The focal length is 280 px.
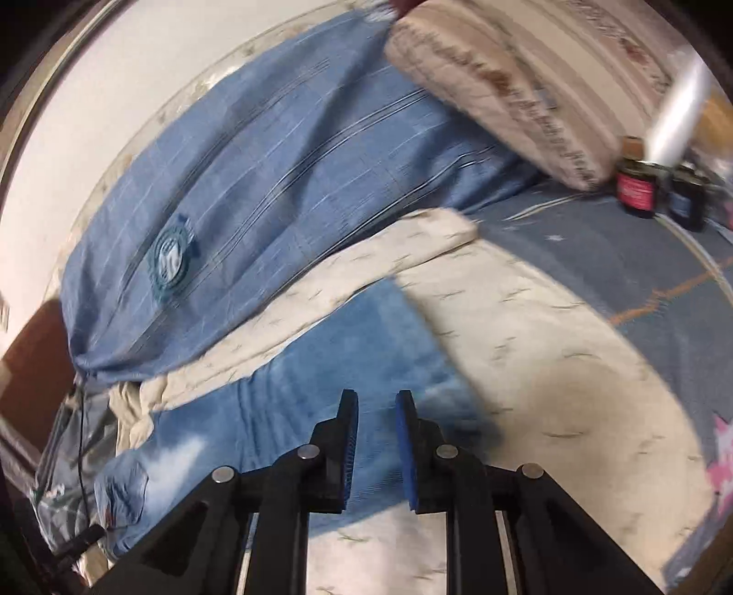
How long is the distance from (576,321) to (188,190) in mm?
570

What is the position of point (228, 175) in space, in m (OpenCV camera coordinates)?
(-0.236, -0.245, 0.376)

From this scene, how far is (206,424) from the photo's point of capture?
26.5 cm

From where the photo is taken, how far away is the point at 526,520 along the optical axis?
45 millimetres

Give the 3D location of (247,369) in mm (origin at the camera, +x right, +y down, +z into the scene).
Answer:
(-156, 58, 327)

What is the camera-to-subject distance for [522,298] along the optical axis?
20.2cm

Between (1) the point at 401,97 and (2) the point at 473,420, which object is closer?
(2) the point at 473,420

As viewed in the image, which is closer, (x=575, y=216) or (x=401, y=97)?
(x=575, y=216)

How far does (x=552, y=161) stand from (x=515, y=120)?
6.4cm

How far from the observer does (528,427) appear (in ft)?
0.453

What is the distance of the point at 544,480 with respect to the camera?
0.056 m

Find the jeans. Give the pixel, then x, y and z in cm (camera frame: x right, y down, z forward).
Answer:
[330, 366], at (-3.0, 3.2, 20.5)

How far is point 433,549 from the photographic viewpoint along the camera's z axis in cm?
11.4

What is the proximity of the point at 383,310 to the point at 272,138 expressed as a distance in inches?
14.49

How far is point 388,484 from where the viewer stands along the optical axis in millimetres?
135

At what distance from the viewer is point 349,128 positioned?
35.1cm

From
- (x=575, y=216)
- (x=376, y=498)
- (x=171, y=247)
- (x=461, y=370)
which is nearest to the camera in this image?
(x=376, y=498)

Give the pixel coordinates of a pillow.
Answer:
[504, 92]

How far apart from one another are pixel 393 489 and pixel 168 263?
51.3 cm
